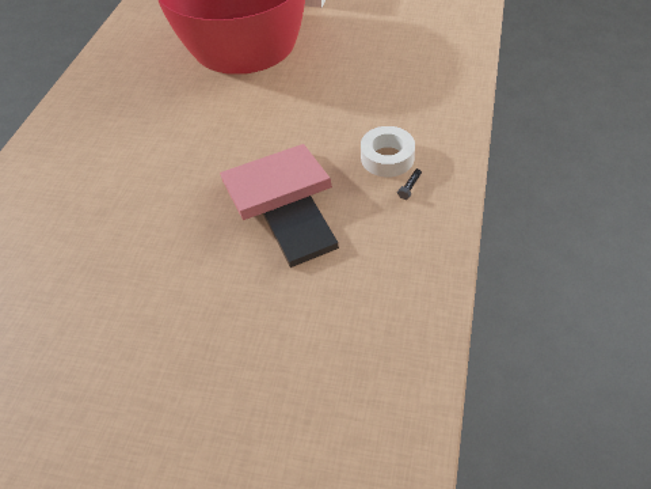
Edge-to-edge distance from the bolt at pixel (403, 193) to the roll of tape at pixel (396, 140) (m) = 0.01
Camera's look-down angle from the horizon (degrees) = 52
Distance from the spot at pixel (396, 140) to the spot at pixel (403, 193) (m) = 0.07
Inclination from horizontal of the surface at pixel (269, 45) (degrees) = 74
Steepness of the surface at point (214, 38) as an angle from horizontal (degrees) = 80
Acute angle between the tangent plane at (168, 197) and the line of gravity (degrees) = 90
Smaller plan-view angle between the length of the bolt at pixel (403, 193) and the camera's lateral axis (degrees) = 60
